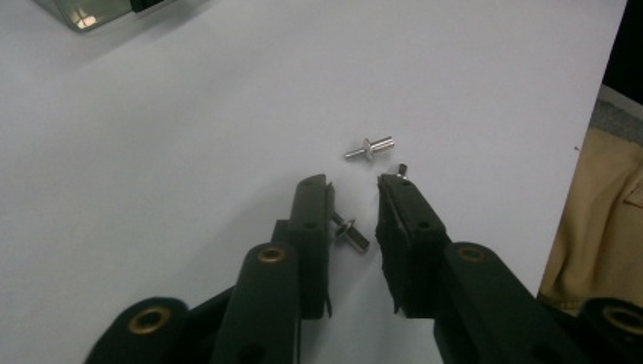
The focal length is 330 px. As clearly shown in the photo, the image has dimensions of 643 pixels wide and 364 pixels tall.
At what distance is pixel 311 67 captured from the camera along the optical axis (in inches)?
5.96

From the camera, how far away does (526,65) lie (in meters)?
0.185

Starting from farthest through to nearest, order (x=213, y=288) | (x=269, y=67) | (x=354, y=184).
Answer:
(x=269, y=67) → (x=354, y=184) → (x=213, y=288)

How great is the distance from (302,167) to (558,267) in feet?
0.881

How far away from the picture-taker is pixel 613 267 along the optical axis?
0.264 metres

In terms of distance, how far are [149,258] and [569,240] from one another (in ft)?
1.054

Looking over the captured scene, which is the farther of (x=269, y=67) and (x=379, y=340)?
(x=269, y=67)

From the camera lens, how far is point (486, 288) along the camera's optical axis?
0.195ft

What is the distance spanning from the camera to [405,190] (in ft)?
0.301

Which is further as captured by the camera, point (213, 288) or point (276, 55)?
point (276, 55)

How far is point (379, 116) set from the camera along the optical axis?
0.477 ft

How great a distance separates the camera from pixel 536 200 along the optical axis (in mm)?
139

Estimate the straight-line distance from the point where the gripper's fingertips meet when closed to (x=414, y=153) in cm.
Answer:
4.3

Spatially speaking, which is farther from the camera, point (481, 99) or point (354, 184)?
point (481, 99)

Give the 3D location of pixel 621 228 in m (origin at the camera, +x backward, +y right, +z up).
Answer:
(-0.275, 0.252, -0.039)

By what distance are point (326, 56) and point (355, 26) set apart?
3.1 centimetres

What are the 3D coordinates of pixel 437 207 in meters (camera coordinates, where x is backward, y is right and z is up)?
(-0.128, 0.045, -0.010)

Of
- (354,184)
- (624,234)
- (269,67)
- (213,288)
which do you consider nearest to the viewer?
(213,288)

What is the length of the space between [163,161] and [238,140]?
2.8cm

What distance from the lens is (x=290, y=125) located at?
0.133m

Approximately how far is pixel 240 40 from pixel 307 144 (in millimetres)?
63

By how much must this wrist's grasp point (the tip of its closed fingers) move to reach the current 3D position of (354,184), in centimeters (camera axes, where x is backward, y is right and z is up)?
(-1.2, 0.3, 0.7)

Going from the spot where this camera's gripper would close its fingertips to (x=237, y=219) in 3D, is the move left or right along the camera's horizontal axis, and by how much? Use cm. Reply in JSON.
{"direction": "left", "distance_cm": 3.8}

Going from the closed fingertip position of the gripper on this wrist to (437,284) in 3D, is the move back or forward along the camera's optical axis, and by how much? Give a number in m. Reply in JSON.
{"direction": "back", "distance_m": 0.041}

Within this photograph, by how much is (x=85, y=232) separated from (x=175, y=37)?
3.58 inches

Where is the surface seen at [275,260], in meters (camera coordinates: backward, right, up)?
(-0.061, -0.009, -0.014)

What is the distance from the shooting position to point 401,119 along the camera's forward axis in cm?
14.7
